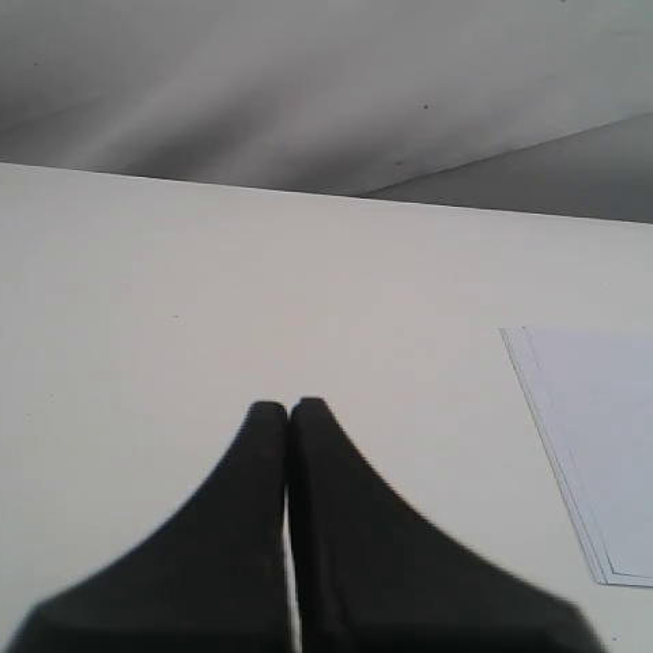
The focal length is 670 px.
The paper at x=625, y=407 is on the left or the right of the end effector?
Easy: right.
Forward distance along the gripper's pointing direction, fingertips to the paper (centimetres)?
27 cm along the approach axis.
